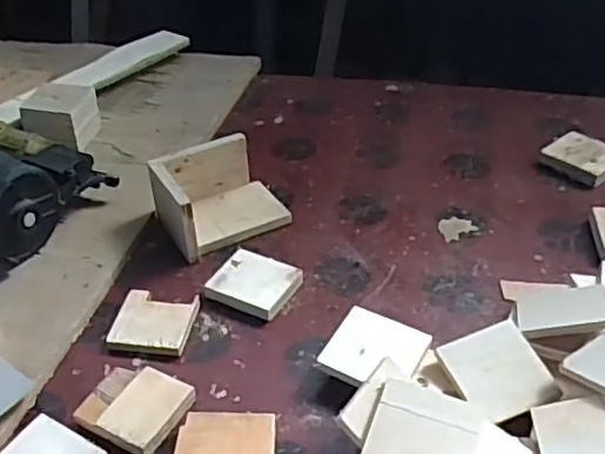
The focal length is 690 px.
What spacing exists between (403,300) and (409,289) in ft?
0.07

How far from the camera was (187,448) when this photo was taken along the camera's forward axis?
62.1cm

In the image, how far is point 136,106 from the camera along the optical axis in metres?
1.19

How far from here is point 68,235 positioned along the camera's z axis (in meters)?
0.90

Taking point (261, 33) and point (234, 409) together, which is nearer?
point (234, 409)

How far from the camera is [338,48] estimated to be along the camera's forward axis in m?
2.22

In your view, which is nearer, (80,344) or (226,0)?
(80,344)

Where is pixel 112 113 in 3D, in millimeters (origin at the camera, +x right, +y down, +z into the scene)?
(-324, -193, 1159)

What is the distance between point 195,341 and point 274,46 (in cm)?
156.8

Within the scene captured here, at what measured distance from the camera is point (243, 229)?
900 millimetres

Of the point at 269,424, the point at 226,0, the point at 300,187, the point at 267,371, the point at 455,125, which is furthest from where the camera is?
the point at 226,0

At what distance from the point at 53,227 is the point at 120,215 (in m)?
0.09

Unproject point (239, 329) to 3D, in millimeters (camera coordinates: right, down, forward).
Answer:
(-72, 117, 775)

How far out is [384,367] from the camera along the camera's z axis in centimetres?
66.8

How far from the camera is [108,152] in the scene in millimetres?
1049

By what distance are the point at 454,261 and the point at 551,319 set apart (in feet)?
0.55

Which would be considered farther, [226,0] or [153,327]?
[226,0]

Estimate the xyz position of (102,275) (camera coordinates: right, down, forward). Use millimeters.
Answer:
(-249, 61, 841)

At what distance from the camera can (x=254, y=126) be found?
3.717 ft

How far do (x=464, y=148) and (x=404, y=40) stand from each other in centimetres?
118.6

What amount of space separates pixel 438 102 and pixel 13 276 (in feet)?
2.44

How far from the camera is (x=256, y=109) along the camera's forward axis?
1176mm

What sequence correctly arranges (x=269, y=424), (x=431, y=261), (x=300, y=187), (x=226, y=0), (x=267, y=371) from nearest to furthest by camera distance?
1. (x=269, y=424)
2. (x=267, y=371)
3. (x=431, y=261)
4. (x=300, y=187)
5. (x=226, y=0)
